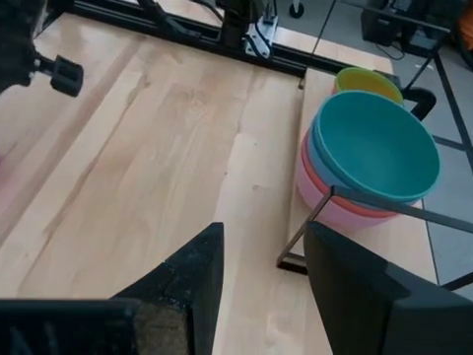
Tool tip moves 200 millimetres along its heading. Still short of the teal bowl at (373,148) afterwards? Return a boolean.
true
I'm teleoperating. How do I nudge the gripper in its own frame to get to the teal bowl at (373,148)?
right: 175 millimetres, then down: 51 millimetres, then forward: 309 millimetres
